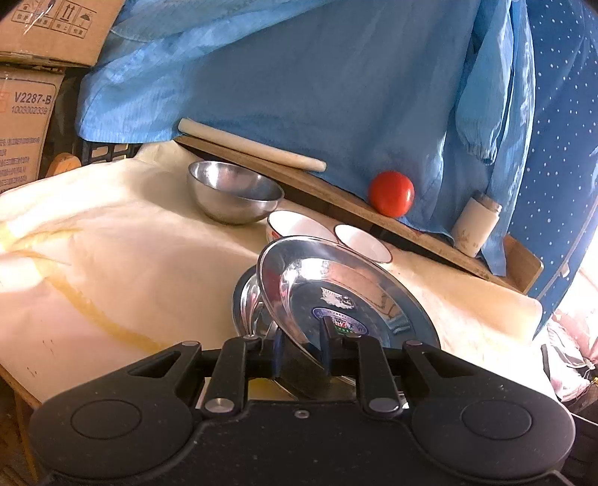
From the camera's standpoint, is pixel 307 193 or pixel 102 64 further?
pixel 307 193

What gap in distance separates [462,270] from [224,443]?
1.566 feet

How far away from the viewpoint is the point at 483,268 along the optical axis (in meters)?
0.415

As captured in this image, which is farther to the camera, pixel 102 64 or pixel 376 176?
pixel 376 176

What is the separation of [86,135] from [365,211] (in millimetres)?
383

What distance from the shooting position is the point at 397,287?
0.236m

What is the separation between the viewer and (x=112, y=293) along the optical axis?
0.547 feet

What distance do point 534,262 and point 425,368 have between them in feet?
1.740

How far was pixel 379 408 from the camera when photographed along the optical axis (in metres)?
0.056

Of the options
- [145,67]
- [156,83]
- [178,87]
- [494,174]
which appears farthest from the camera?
[494,174]

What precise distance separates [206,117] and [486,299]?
0.539m

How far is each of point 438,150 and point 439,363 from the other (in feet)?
1.300

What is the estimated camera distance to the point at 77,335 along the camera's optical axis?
0.123 m

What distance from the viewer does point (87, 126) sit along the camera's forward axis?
8.72 inches

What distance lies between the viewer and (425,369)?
73 mm

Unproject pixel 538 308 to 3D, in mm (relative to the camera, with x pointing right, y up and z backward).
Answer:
(431, -93, -363)

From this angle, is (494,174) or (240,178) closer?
(240,178)

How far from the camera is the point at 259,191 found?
355 millimetres

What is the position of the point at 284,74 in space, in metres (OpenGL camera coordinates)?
(-0.024, 0.276, -0.357)

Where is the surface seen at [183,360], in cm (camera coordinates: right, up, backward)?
(-3.7, -3.3, -7.8)

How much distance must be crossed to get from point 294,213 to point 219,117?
7.74 inches

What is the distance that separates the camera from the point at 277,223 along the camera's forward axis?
0.317m

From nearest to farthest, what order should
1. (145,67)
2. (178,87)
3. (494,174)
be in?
1. (145,67)
2. (178,87)
3. (494,174)
